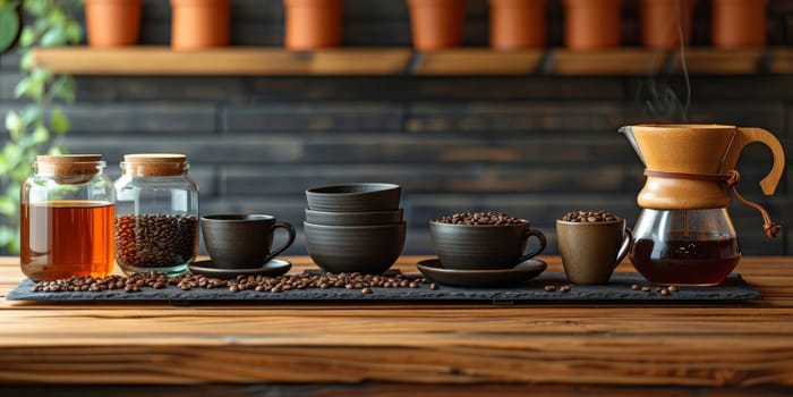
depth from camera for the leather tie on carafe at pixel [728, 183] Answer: 196 cm.
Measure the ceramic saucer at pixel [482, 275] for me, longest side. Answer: 15 cm.
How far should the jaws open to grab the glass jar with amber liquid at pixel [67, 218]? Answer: 12 cm.
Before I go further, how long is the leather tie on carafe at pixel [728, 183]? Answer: 18 cm.
